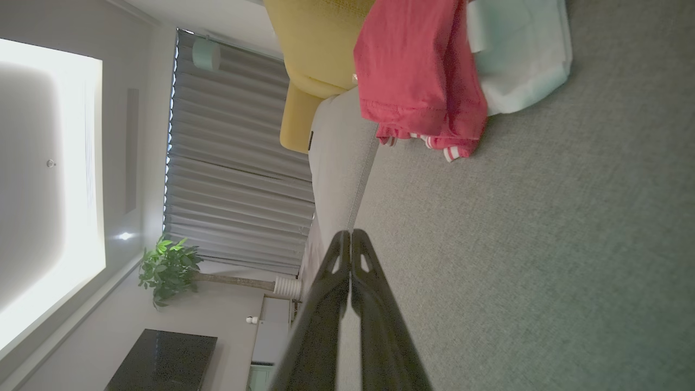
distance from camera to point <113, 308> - 2883 millimetres
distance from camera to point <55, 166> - 2301 millimetres
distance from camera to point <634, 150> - 103 millimetres
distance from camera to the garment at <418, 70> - 171 millimetres
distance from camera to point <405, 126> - 185 millimetres
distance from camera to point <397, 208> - 282 millimetres
